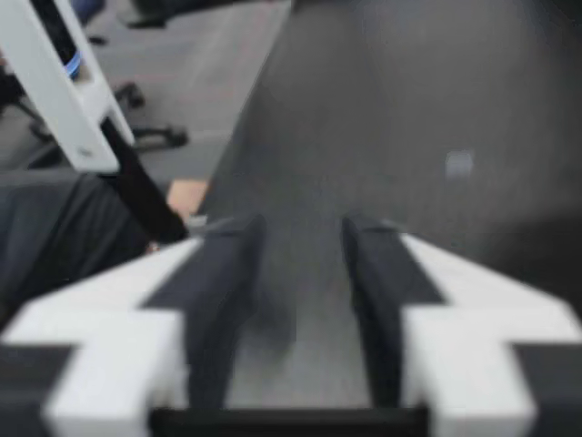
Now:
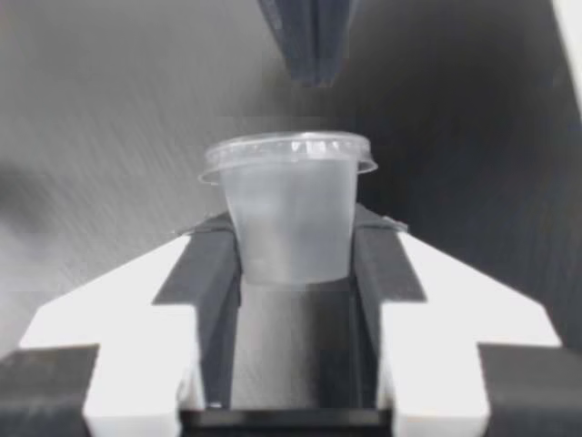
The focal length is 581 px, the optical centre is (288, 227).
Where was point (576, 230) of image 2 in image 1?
out of view
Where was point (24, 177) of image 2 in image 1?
[291, 277]
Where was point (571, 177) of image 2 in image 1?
out of view
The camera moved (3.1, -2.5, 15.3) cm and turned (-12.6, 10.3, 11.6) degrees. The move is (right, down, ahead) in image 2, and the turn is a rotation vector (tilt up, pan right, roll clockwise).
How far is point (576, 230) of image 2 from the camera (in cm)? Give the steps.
In image 1: out of view, so can't triangulate
Depth by eye ≈ 16.2 cm
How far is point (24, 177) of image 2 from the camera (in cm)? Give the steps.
In image 1: (291, 277)
Lens distortion: small
With the camera's turn undone = (291, 277) rotated by (12.6, -10.3, -11.6) degrees = (183, 158)
Parallax in x = 183 - 24 = 159 px
Pixels from centre = 183 - 288 = -105 px
Depth = (focal length × move right - pixels from centre × move ahead) / parallax = (581 × 3.1 - (-105) × 15.3) / 159 = (1801.1 - (-1606.5)) / 159 = 3407.6 / 159 = 21.4 cm
